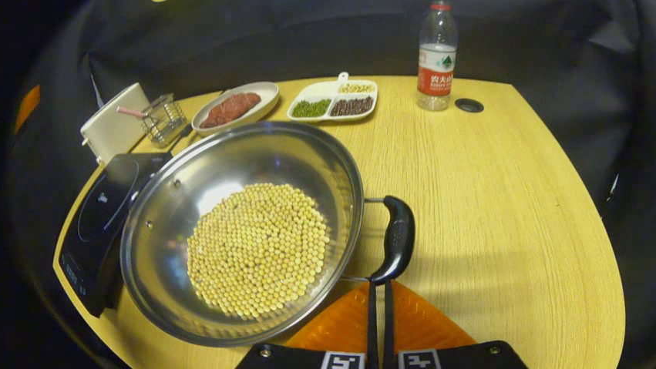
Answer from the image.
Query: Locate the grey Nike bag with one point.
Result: I can't spot any grey Nike bag.
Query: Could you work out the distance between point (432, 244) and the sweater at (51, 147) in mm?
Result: I can't find the sweater in this picture.
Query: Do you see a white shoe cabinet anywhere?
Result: No
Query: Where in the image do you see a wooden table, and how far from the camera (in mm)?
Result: (519, 224), 196 mm
